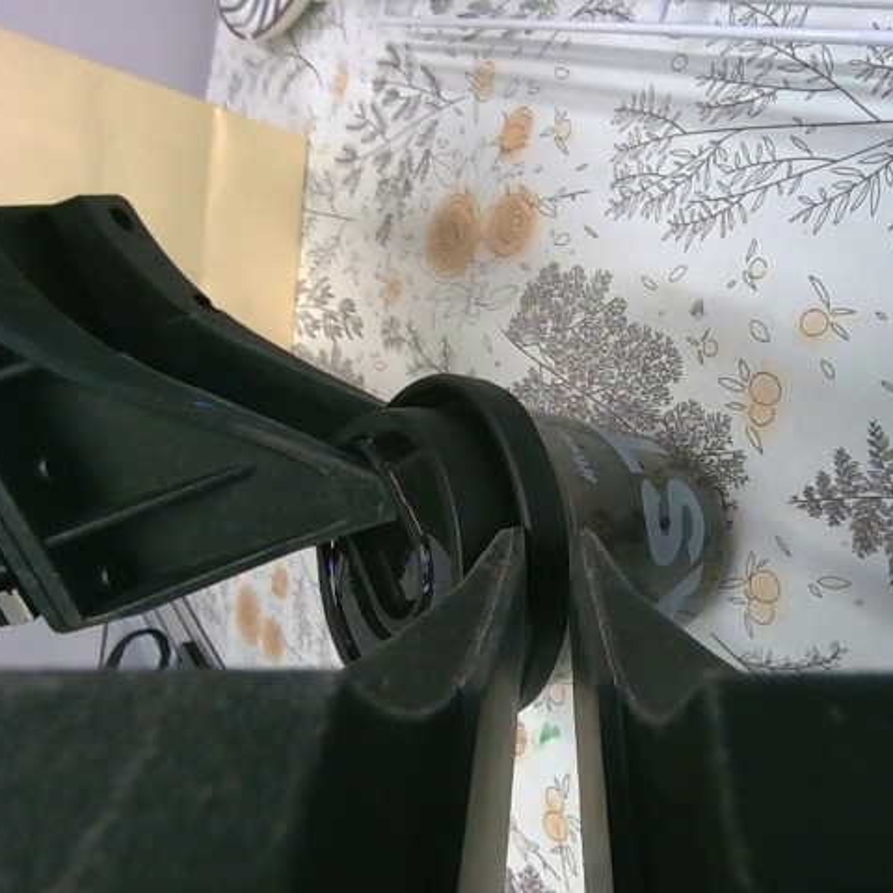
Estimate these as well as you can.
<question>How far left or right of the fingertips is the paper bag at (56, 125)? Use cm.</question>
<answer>That's 24.6 cm left.</answer>
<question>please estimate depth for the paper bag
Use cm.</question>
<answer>Estimated at 35.7 cm.</answer>
